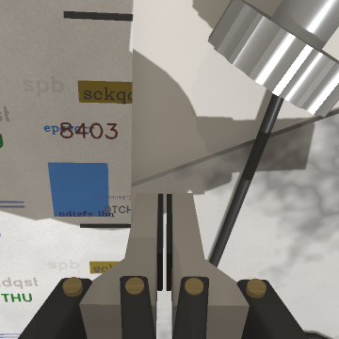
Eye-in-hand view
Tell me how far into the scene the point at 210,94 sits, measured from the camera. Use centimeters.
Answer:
13.2 cm
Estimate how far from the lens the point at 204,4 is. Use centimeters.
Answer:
11.6 cm
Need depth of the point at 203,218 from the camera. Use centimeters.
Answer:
15.6 cm
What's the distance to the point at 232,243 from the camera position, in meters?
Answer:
0.165 m
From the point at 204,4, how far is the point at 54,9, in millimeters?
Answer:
43 mm
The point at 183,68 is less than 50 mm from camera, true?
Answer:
No
